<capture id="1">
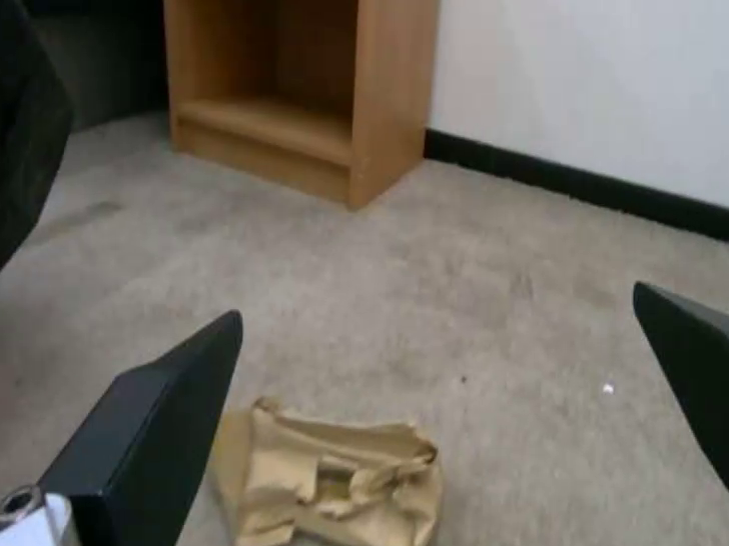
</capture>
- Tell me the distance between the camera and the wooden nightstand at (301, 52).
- It's 1.128 m away.
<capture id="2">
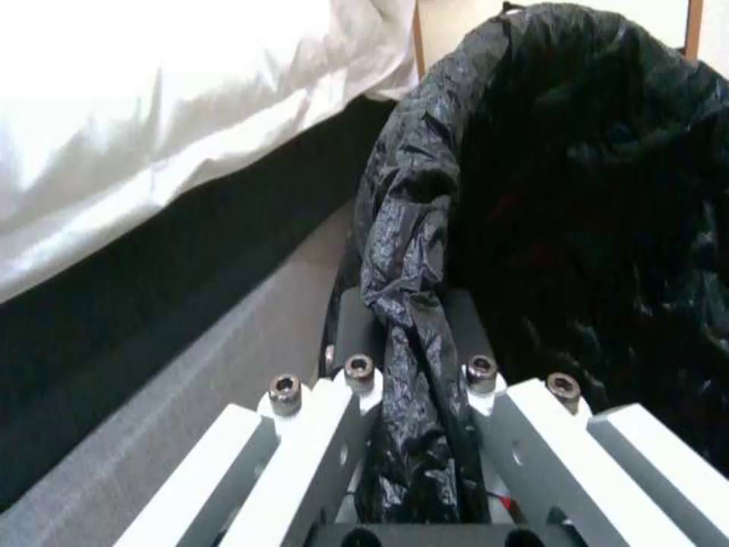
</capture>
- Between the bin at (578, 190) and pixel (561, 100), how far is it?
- roughly 0.041 m
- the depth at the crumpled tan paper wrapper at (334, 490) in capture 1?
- Its depth is about 0.361 m.
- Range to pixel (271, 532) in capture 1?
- Estimated at 0.352 m.
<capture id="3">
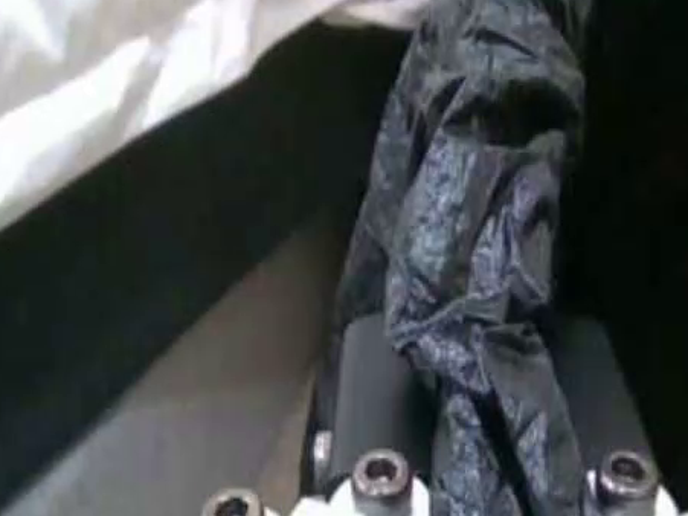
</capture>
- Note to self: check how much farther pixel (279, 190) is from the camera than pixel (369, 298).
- About 0.469 m further away.
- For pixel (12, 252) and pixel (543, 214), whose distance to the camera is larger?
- Pixel (12, 252) is further.
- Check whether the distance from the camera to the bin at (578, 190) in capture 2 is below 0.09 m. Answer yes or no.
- No
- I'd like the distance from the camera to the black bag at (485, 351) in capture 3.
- Estimated at 0.102 m.
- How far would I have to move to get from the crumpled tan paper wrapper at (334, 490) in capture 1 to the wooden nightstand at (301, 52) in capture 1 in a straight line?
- It comes to 0.921 m.
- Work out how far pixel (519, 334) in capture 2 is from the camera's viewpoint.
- Pixel (519, 334) in capture 2 sits about 0.212 m away.
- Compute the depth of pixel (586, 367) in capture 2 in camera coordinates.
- The depth is 0.211 m.
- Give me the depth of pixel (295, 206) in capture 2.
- The depth is 0.537 m.
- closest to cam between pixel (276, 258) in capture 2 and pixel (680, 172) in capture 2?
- Pixel (680, 172) in capture 2 sits closer.
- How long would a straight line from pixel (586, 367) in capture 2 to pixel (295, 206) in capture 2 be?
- Around 0.415 m.
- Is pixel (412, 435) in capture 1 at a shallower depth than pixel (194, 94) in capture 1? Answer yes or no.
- Yes
